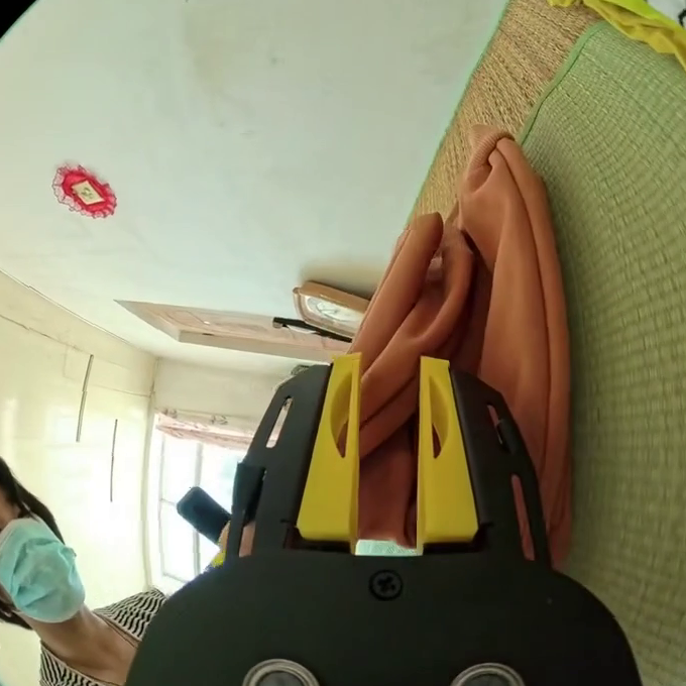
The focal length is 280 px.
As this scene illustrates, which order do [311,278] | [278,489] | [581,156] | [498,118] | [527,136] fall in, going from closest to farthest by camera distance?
[278,489], [581,156], [527,136], [498,118], [311,278]

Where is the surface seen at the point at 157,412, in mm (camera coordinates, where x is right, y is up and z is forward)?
(-2439, -836, 3237)

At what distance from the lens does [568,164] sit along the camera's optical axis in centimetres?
13.9

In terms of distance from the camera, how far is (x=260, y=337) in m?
2.361

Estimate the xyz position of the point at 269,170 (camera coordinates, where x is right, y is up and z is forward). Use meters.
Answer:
(-0.192, 0.422, 0.628)

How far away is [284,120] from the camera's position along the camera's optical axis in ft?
1.601

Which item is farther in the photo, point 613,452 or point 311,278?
point 311,278

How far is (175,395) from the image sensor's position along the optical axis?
329.1 centimetres

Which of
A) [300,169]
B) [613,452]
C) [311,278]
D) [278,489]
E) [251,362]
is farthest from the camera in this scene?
[251,362]

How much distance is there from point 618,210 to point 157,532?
16.122 ft

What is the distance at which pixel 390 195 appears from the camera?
2.148 feet

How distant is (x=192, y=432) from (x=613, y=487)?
12.618 feet

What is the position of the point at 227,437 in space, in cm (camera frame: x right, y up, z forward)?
(-142.3, -110.1, 318.6)

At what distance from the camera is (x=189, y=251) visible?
101.6cm

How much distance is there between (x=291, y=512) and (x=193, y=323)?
2.473 meters

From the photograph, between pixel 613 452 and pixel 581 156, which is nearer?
pixel 613 452

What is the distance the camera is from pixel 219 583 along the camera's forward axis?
0.139 ft

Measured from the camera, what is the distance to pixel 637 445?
3.07 inches

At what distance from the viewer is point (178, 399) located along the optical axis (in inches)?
129.26

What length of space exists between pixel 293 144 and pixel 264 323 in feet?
4.841

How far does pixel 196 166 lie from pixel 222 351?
2.299 meters

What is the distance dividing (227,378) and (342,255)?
2881mm

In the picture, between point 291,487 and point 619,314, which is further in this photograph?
point 619,314
